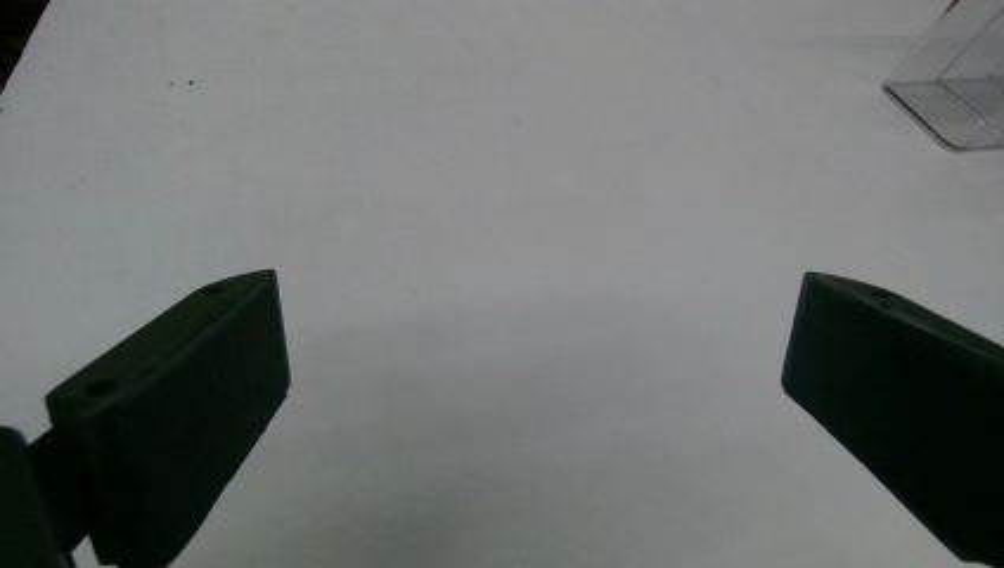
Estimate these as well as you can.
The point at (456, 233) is 0.0 cm above the table.
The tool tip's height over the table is 5.6 cm.
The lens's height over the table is 14.6 cm.
